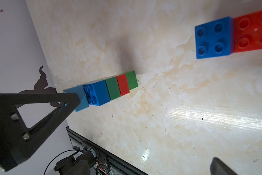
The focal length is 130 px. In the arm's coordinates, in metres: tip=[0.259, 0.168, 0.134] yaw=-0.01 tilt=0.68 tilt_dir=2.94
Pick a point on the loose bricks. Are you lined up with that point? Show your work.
Loose bricks: pixel (255, 34)
Going straight down, the gripper lands at: (203, 108)
Offset right in the image ≈ 0.041 m
Offset up in the image ≈ 0.091 m
Image right, in the arm's axes = (cos(yaw), sin(yaw)) = (cos(-0.01), sin(-0.01)) = (1.000, -0.010)
Image up, in the arm's axes = (-sin(yaw), cos(yaw)) = (0.010, 1.000)
Move = offset right · image right + offset up · image up = 0.041 · (1.000, -0.010) + 0.091 · (0.010, 1.000) = (0.042, 0.091) m
New position = tip + move = (0.259, 0.168) + (0.042, 0.091) = (0.301, 0.259) m
Distance to move = √(0.042² + 0.091²) = 0.100 m
Lined up (within 0.02 m)? 0.100 ≥ 0.02, so no
